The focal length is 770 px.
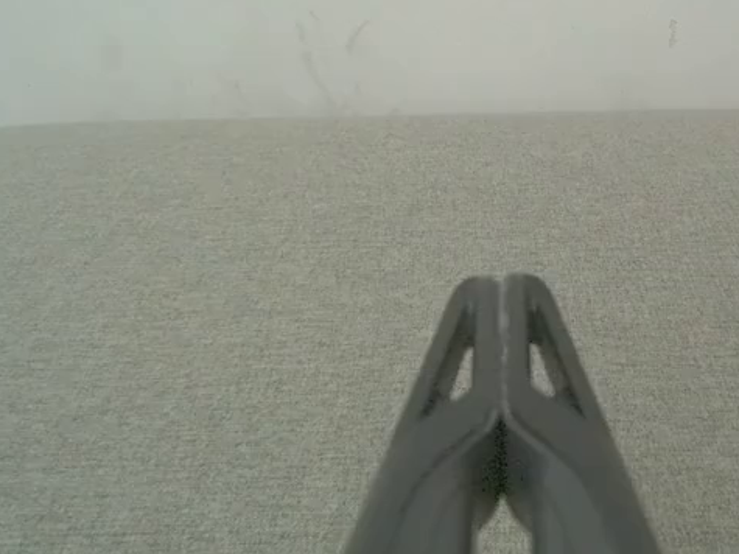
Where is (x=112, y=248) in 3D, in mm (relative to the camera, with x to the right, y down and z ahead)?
(-109, -14, 359)

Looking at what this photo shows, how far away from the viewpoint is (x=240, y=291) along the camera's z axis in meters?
0.318

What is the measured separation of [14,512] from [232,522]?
0.069 metres

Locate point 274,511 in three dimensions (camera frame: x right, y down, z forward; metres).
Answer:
(-0.026, 0.066, 0.236)

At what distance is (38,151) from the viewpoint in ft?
1.497

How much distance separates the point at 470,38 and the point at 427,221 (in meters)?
0.275

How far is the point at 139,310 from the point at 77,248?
6.4cm

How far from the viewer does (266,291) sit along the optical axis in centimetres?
31.5

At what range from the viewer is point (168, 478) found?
0.254 metres

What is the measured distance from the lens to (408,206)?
348 mm

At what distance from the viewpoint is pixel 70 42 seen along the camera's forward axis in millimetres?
614

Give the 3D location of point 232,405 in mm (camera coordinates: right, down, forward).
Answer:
(-43, 41, 272)

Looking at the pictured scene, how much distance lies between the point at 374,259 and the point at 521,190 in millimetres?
77

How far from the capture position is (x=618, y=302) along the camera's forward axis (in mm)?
271

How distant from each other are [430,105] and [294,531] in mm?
428

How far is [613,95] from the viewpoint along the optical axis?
0.568m

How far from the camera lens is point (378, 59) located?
58.2cm
